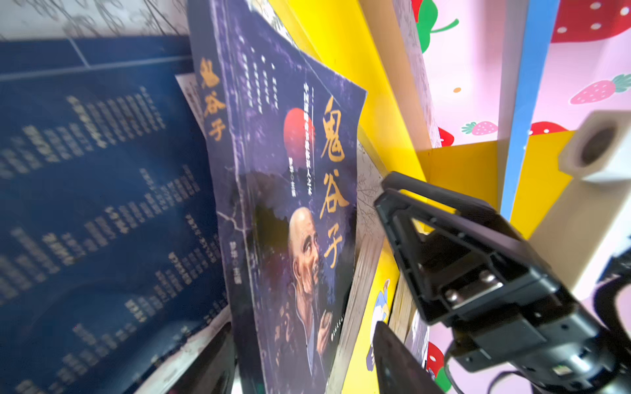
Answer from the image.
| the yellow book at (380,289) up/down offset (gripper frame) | Down by 9 cm |
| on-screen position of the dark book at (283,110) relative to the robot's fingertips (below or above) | Above |
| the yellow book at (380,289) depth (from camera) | 24 cm |
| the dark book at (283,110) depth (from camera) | 11 cm |
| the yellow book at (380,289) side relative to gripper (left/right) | Right |
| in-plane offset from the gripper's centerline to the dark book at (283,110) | Left by 1 cm; up by 8 cm |
